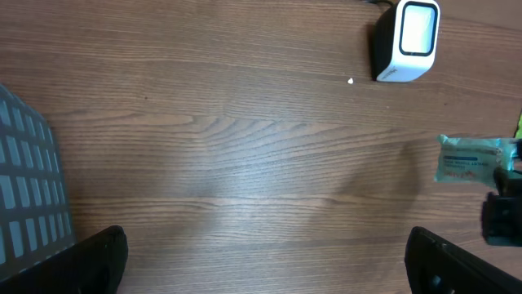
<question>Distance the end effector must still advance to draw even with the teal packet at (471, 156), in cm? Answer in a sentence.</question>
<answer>Counting only the direction the gripper points, the teal packet at (471, 156) is ahead of the jaw tips by 25.9 cm.</answer>
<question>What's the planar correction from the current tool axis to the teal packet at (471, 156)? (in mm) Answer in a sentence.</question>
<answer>Move the gripper 297 mm to the right and 102 mm down.</answer>
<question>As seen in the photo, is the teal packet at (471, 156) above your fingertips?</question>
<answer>Yes.</answer>
